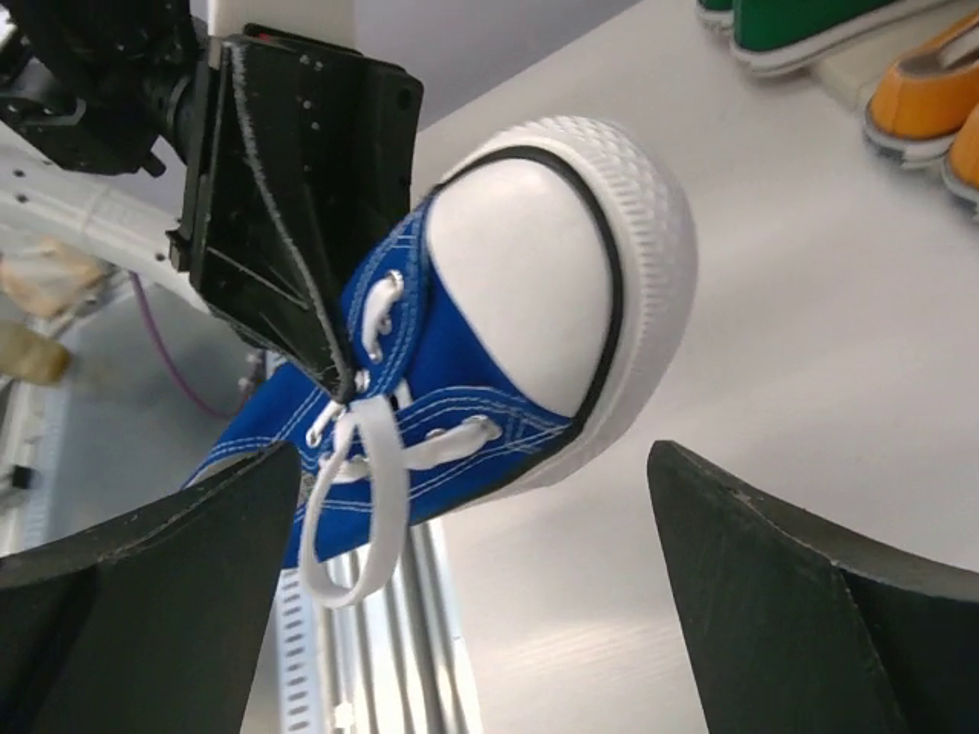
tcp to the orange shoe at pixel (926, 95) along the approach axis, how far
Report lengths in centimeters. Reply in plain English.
The forward offset of the orange shoe at pixel (926, 95) from the gripper's fingertips along the gripper's axis is 28.7 centimeters.
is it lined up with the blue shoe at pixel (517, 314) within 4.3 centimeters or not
Yes.
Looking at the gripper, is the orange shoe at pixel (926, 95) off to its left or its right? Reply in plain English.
In the photo, the orange shoe at pixel (926, 95) is found to the right of the gripper.
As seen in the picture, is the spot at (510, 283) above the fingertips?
Yes.
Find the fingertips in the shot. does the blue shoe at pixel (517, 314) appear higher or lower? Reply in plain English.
The blue shoe at pixel (517, 314) is higher in the shot.
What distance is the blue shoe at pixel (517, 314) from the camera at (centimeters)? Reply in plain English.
From the viewpoint of this photo, the blue shoe at pixel (517, 314) is 15.0 centimeters away.
